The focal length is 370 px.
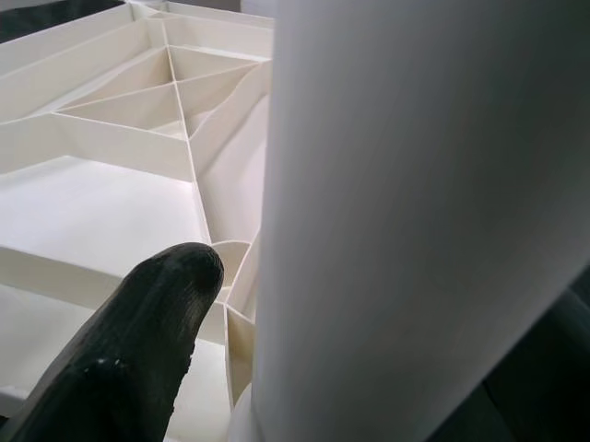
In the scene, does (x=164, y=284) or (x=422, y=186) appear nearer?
(x=422, y=186)

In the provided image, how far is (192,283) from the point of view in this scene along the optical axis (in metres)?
0.076

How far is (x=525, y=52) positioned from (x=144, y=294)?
65mm

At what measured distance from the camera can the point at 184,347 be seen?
0.071 metres

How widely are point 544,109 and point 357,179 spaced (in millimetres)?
20

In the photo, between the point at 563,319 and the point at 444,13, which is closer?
the point at 444,13

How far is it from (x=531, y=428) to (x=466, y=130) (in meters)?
0.058

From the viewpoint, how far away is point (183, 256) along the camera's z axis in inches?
3.14

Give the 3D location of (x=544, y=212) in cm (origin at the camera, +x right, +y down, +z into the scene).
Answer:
(2.8, 0.0, 4.2)

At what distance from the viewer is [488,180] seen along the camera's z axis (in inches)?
1.55

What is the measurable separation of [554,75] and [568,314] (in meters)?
0.039

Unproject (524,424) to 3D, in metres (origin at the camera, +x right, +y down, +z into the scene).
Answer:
(0.040, 0.037, 0.065)

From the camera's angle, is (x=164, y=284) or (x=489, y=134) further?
(x=164, y=284)

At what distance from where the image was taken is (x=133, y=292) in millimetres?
67

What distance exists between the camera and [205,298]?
0.081 m

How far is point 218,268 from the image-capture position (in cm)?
8.8

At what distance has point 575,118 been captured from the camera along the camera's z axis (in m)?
0.036

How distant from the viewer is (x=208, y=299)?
0.082 m

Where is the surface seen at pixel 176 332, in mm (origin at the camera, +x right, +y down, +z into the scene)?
(-22, 22, 69)
